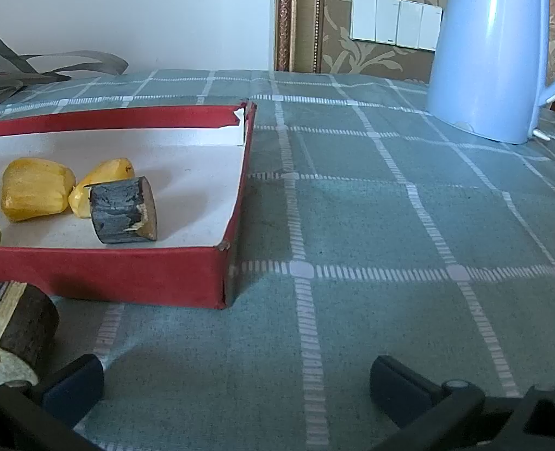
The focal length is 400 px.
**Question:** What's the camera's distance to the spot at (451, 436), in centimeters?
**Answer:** 6.9 centimeters.

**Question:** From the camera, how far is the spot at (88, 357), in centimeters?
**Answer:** 11.4 centimeters.

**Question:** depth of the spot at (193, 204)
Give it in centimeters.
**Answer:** 24.9 centimeters.

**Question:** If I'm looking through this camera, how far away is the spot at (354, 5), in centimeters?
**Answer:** 62.4 centimeters.

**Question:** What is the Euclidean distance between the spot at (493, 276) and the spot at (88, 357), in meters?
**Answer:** 0.213 meters.

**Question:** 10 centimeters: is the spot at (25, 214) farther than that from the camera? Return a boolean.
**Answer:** True

